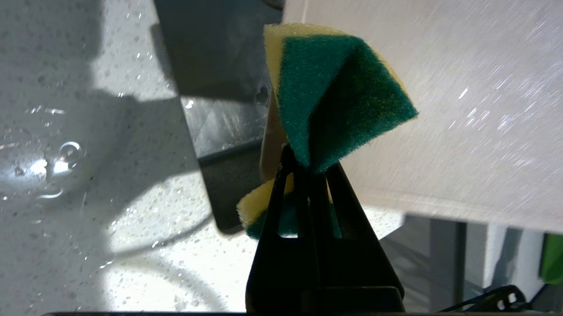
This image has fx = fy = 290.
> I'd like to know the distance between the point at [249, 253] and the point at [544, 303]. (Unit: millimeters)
roughly 975 mm
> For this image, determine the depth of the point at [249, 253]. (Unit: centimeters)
roughly 28 cm
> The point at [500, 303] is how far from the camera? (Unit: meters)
roughly 0.58 m
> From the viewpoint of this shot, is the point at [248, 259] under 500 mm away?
yes
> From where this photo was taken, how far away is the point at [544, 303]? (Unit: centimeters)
roughly 80 cm
